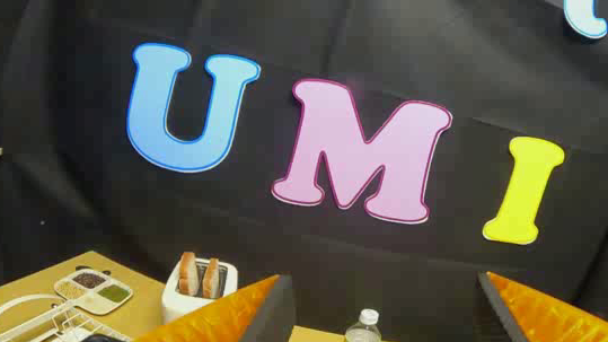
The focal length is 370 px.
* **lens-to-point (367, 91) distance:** 79.8cm
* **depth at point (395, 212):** 82.9cm
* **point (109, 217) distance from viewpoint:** 93.6cm
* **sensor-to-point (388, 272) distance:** 85.3cm
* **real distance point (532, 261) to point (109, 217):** 114.9cm
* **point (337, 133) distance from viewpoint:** 81.7cm
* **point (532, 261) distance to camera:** 81.3cm
